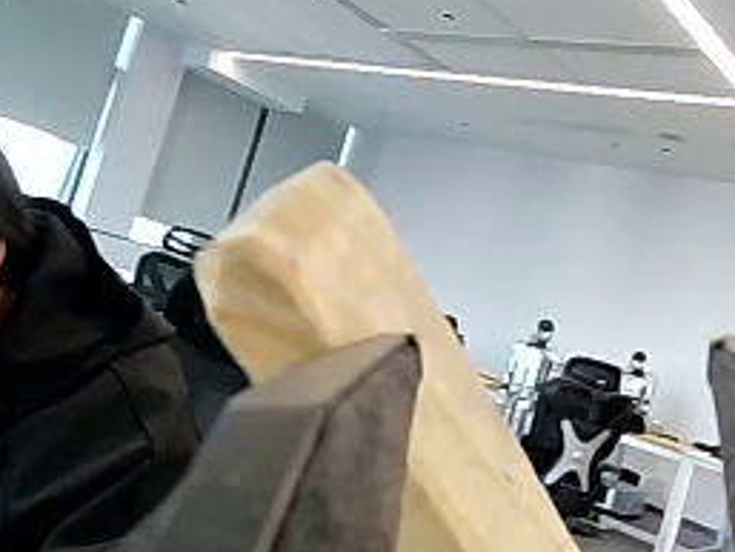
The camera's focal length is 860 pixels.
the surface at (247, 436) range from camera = 0.074 m.
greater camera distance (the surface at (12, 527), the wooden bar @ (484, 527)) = The surface at (12, 527).
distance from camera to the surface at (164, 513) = 0.069 m.
